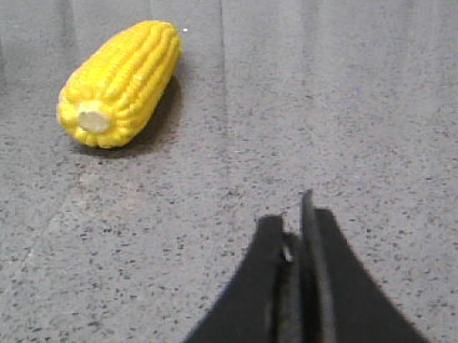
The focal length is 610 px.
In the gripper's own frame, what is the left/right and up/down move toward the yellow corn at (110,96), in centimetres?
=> Left: 10.1 centimetres and down: 5.1 centimetres.
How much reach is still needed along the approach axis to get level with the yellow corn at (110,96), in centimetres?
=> 21.8 centimetres.
